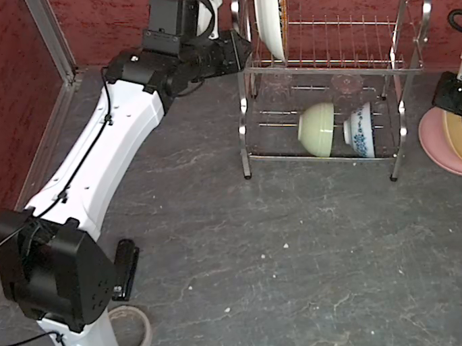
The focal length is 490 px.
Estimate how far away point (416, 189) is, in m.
1.031
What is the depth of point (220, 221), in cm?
97.0
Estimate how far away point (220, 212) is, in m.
0.985
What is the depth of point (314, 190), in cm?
102.3
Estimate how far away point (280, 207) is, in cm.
99.5
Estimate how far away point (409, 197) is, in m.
1.012
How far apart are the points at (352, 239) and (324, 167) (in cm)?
17.0
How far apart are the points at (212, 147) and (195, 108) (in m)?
0.123
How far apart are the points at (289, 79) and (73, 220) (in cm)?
63.5
